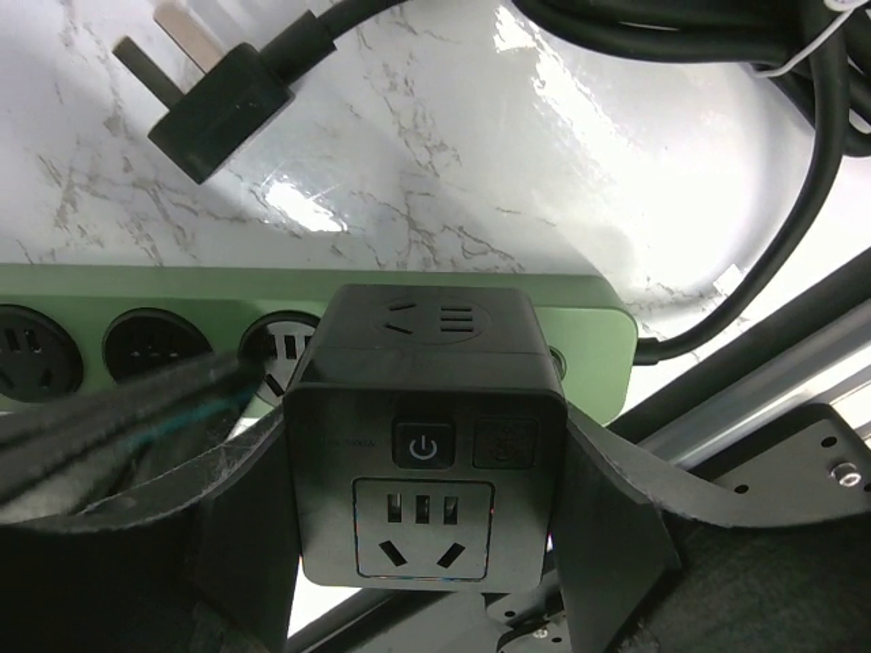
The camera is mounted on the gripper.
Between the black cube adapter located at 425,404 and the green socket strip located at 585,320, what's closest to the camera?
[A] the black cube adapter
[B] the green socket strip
[A] the black cube adapter
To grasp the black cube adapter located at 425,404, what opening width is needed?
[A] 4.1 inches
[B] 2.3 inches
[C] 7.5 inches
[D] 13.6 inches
[B] 2.3 inches
